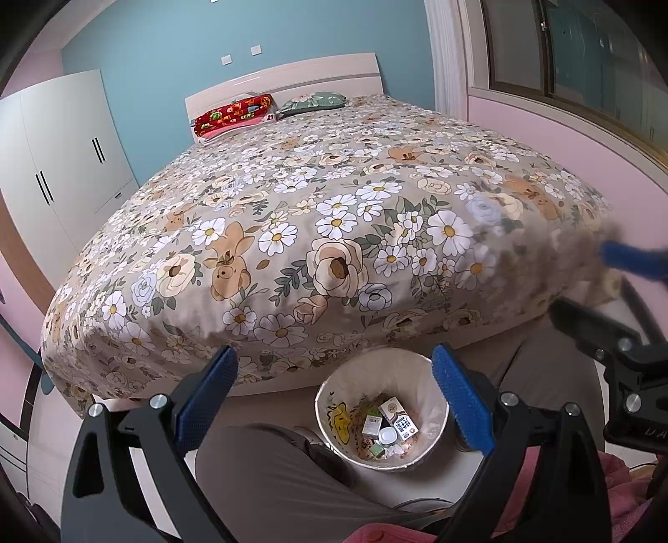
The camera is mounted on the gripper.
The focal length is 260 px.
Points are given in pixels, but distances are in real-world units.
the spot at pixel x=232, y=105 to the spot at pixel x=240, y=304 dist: 185 cm
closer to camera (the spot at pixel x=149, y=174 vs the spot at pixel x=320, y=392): the spot at pixel x=320, y=392
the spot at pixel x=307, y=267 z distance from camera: 37 cm
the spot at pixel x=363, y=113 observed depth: 127 cm
